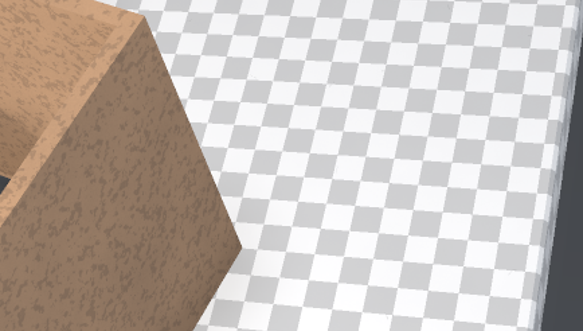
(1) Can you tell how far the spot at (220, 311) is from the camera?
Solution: 722 millimeters
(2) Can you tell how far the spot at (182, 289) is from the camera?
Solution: 697 millimeters
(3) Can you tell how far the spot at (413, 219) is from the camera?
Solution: 729 millimeters
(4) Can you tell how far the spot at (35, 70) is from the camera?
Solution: 671 millimeters
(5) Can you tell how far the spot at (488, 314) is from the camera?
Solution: 694 millimeters
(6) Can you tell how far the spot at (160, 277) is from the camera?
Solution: 676 millimeters
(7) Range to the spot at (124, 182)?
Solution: 625 millimeters
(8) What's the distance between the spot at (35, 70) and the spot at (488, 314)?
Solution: 223 millimeters
